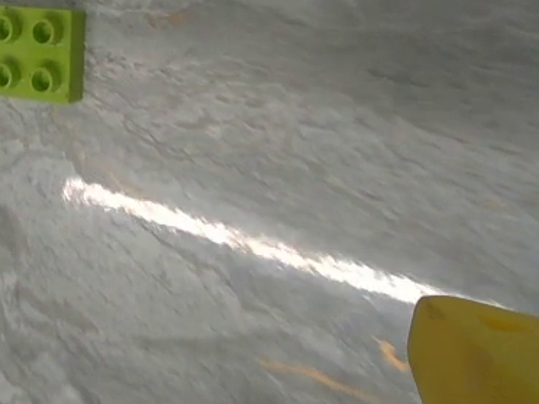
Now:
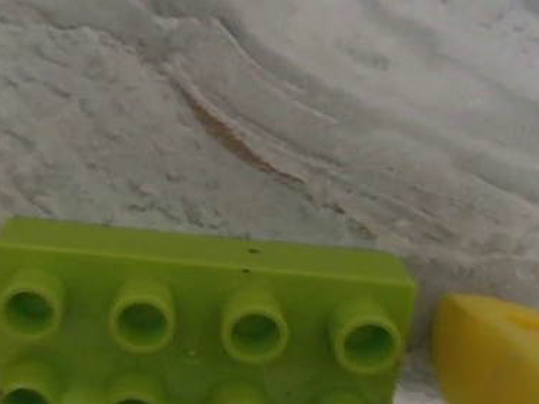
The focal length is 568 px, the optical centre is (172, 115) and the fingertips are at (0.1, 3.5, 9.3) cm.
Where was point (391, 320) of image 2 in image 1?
[49, 22]
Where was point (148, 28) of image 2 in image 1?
out of view
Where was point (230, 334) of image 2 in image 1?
out of view
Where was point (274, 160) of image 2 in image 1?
out of view
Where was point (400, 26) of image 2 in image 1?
out of view
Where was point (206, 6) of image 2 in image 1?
out of view
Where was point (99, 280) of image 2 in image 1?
out of view
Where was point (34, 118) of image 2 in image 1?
out of view
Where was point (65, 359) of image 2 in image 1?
out of view
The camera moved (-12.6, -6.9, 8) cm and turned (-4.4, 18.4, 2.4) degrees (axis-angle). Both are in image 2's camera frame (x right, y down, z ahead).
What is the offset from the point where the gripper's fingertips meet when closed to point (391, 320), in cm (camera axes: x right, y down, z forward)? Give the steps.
Match in image 1: (49, 22)
Lens distortion: small
With the camera's turn undone = (49, 22) rotated by (4.4, -18.4, -2.4) degrees = (-174, -30)
Parallax in x = -174 - 391 = -565 px
Pixels from centre = -174 - 172 = -346 px
Depth = (focal length · move right - pixels from centre · move ahead) / parallax = (568 · (-12.6) - (-346) · 8) / (-565) = (-7156.8 - (-2768)) / (-565) = -4388.8 / (-565) = 7.8 cm
Right of the camera = (x - centre x) · depth / focal length = (391 - 172) · 7.8 / 568 = 3.0 cm
Down from the camera = (y - centre y) · depth / focal length = (320 - 115) · 7.8 / 568 = 2.8 cm
Offset = (right, down, depth) - fingertips = (3.0, 2.8, 7.8) - (0.1, 3.5, 9.3) = (2.9, -0.7, -1.5) cm
Between the fingers? maybe
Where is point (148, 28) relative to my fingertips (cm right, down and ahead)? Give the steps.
Match in image 1: out of view, so can't triangulate
Estimated depth ≈ 8.3 cm
Right of the camera = (x - centre x) · depth / focal length = (148 - 172) · 8.3 / 568 = -0.4 cm
Down from the camera = (y - centre y) · depth / focal length = (28 - 115) · 8.3 / 568 = -1.3 cm
Offset = (right, down, depth) - fingertips = (-0.4, -1.3, 8.3) - (0.1, 3.5, 9.3) = (-0.5, -4.8, -1.0) cm
Between the fingers? no
